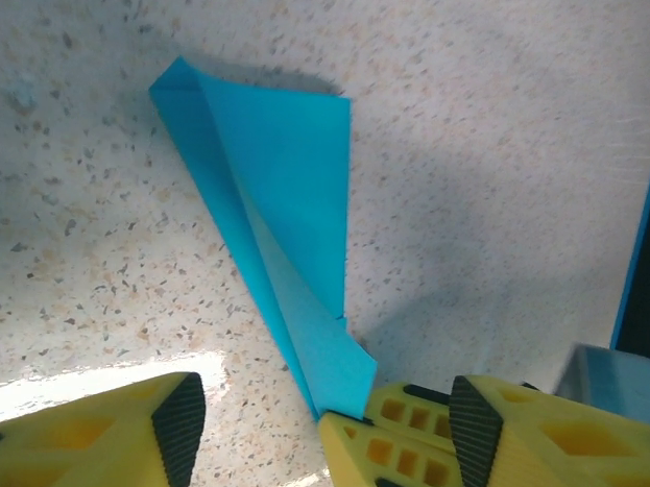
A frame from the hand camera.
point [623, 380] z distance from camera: 130mm
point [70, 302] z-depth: 122mm
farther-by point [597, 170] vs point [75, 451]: 333mm
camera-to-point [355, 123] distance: 183mm
